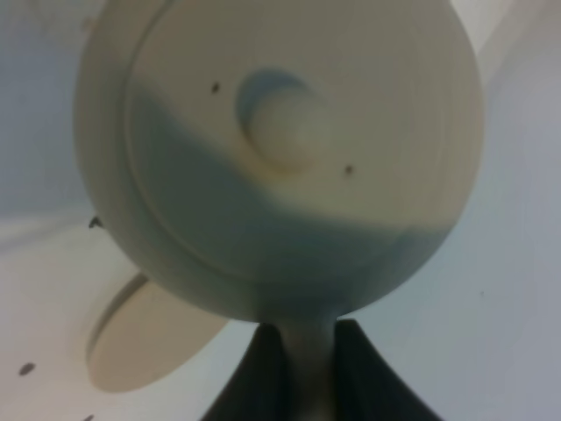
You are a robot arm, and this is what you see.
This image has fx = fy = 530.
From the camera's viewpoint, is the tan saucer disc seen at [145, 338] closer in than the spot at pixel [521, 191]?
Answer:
yes
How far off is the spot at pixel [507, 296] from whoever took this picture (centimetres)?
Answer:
I'd say 44.0 cm.
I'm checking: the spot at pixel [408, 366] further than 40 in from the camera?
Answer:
no
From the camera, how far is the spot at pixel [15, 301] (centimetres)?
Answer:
Estimated at 22.5 cm.
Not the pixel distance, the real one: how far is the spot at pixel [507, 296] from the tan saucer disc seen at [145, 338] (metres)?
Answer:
Approximately 0.294 m.
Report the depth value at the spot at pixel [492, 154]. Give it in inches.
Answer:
18.1 in, roughly.
